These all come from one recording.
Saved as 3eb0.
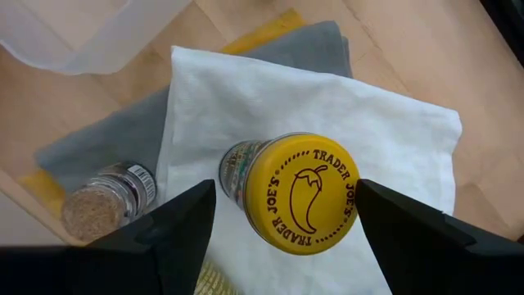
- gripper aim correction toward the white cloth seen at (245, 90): left: 22 mm; up: 28 mm
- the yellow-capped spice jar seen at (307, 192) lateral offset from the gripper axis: right: 6 mm
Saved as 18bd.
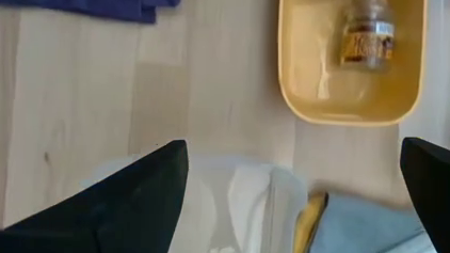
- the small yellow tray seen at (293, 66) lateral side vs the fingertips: right
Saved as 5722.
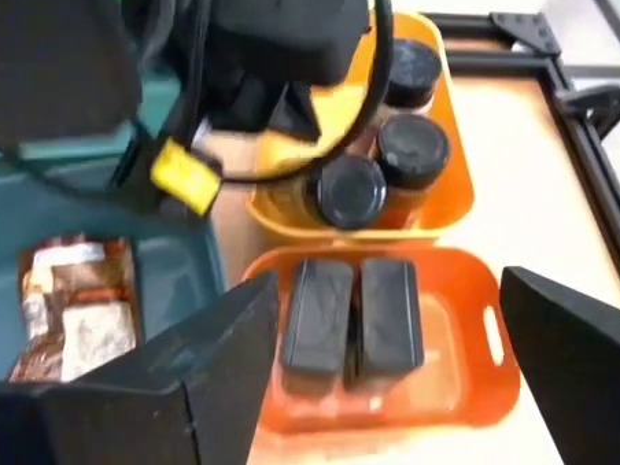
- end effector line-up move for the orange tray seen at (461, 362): right: 69 mm; down: 139 mm
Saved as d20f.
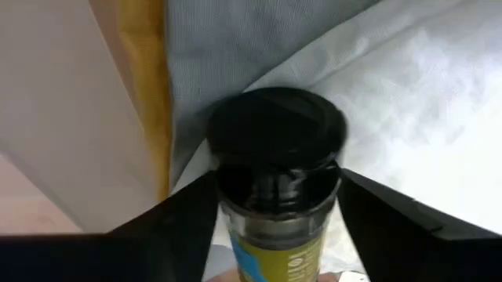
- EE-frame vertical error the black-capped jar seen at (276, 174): up: 21 mm
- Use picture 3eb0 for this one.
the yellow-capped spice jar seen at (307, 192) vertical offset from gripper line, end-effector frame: up: 7 mm
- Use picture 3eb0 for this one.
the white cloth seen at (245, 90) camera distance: 189 mm
